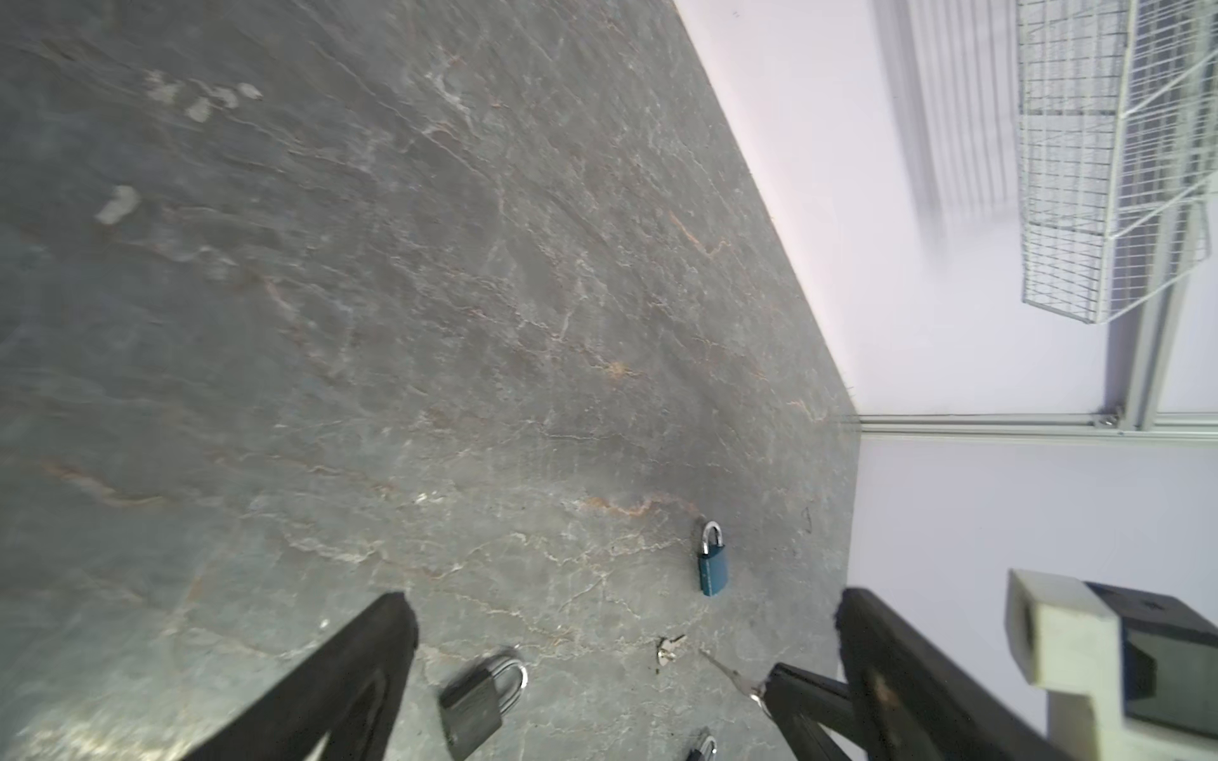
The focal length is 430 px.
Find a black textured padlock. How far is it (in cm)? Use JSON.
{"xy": [476, 706], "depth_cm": 23.6}
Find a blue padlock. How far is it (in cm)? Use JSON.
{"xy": [712, 559], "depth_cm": 41.8}
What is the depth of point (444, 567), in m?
0.238
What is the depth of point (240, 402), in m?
0.179
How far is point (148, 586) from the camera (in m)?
0.157
